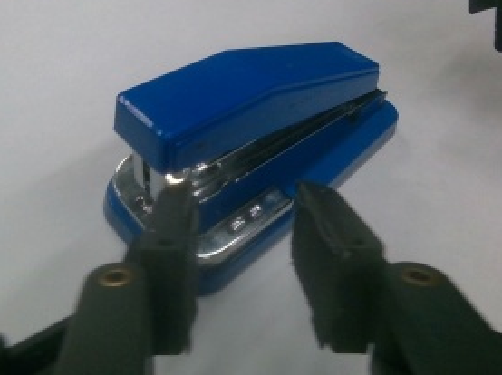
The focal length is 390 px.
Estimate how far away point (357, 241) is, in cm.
7.5
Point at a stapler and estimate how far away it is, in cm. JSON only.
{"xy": [267, 118], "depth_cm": 11.8}
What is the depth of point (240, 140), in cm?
11.4
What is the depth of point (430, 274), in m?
0.069
